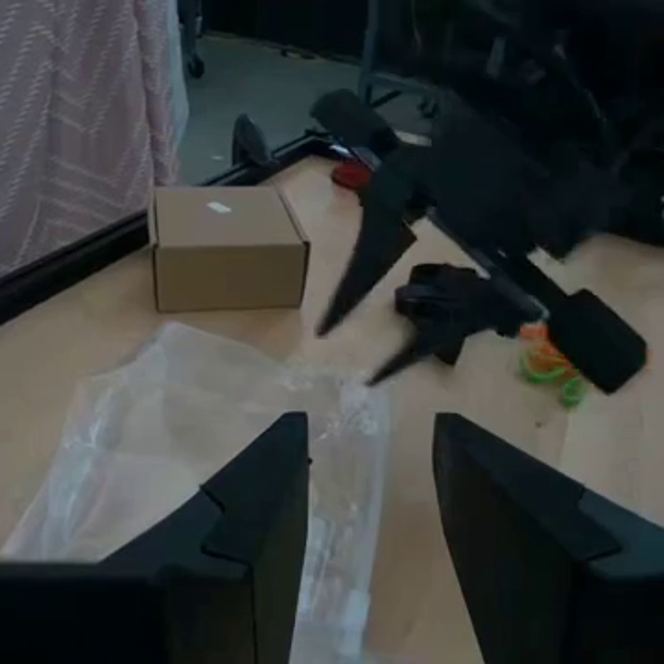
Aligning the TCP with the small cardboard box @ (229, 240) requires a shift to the left.
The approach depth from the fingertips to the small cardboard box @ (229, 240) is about 30 centimetres.
